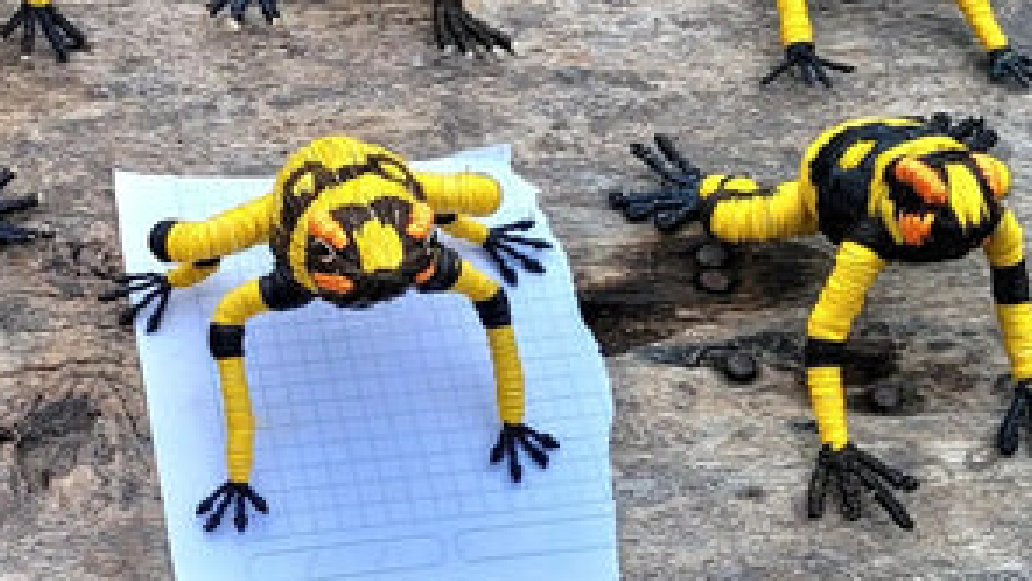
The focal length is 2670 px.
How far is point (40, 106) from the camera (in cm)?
53.6
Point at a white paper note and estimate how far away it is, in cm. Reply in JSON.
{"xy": [379, 442], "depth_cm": 50.8}
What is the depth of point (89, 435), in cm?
49.9
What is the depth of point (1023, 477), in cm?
50.6
